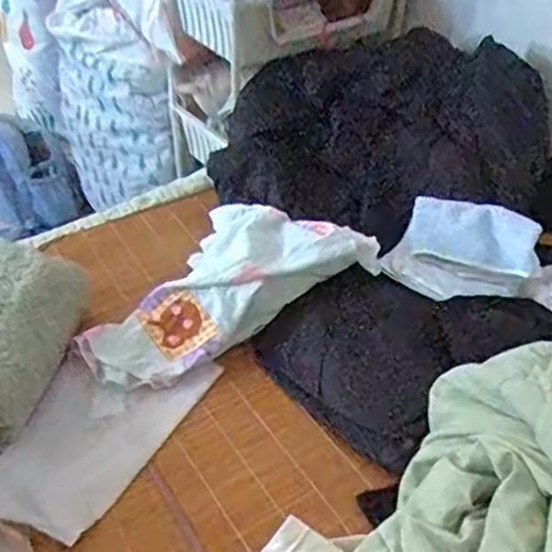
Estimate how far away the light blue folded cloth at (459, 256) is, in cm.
96.4
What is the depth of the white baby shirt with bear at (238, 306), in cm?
95.3
